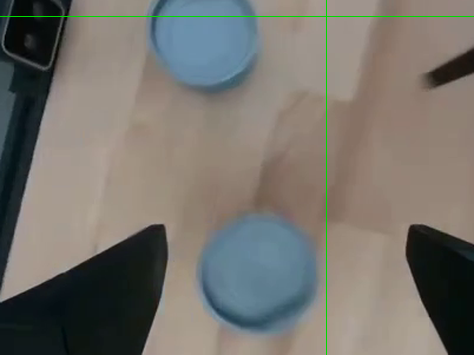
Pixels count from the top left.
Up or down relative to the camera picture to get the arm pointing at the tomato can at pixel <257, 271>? down
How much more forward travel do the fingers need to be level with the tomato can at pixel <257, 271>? roughly 8.0 centimeters
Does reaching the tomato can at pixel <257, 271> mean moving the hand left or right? left
